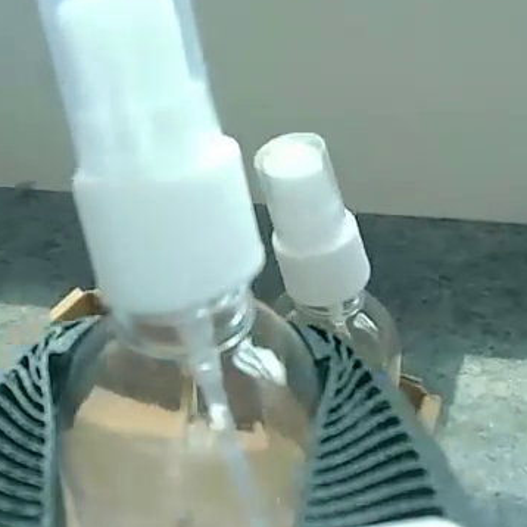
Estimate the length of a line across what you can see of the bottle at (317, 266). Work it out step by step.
True size ≈ 2.3 cm
Edge pixels: (283, 280), (364, 249)
Size in pixels = sqrt((364 - 283)^2 + (280 - 249)^2) = 87 px
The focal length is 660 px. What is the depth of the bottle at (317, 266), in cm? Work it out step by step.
Depth = focal length * true size / size in pixels = 660 * 2.3 / 87 = 17.4 cm
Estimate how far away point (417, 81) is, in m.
0.351
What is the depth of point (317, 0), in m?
0.343
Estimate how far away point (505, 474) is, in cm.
24.2
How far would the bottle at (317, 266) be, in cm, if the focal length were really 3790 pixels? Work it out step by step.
Depth = focal length * true size / size in pixels = 3790 * 2.3 / 87 = 100.2 cm
